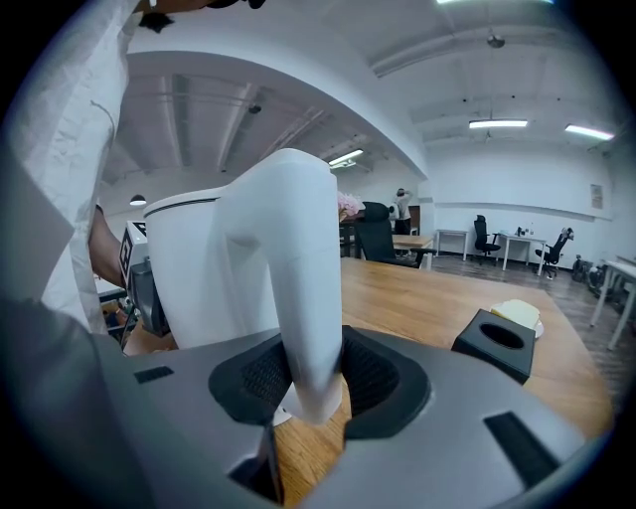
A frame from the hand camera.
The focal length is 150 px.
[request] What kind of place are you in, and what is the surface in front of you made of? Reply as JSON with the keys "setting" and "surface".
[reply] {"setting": "open office or workspace", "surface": "wooden table"}
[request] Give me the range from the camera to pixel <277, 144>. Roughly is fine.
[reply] 3.7 m
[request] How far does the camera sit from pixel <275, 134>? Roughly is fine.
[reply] 3.4 m
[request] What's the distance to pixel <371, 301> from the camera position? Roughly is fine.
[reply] 0.4 m
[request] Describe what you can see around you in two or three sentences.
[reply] My gripper is closed around the handle of a white pitcher-like container, above a wooden table that also holds a black box with an oval opening and something pale yellow on a small white dish. Someone in white clothing is close by on the left. Behind the table is a large white room with desks, black office chairs and a person standing in the distance.
